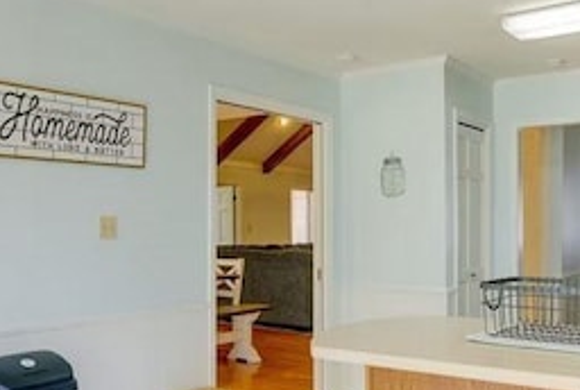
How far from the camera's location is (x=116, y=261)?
3.42m

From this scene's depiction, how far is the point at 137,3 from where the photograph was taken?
343 centimetres

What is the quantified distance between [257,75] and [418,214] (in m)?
1.38

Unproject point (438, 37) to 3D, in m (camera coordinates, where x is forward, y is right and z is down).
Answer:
(4.09, 0.85, -0.89)

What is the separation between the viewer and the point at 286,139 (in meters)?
10.6

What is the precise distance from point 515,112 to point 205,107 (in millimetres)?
2477

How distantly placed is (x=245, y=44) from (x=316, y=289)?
1.76m

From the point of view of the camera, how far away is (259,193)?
37.5 feet

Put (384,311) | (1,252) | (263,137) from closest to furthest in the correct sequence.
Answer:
(1,252), (384,311), (263,137)

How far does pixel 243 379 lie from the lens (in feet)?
17.8

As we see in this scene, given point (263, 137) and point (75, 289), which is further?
point (263, 137)

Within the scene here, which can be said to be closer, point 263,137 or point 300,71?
point 300,71

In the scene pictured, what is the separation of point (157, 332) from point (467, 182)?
2.46m

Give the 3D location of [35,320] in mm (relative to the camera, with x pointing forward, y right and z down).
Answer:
(3038, -1129, 561)

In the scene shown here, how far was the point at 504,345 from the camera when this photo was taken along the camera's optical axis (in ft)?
6.62

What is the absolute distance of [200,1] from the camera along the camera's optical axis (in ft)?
11.2

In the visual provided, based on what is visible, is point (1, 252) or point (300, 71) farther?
point (300, 71)

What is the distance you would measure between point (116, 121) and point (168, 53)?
0.54 m

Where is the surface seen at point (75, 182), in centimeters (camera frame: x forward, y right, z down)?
(325, -100, -5)

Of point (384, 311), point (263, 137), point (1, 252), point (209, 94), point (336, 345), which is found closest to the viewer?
point (336, 345)

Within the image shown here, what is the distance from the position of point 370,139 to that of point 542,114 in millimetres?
1281

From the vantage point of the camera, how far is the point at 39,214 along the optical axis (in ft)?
10.1

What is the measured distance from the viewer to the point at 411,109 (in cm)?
469
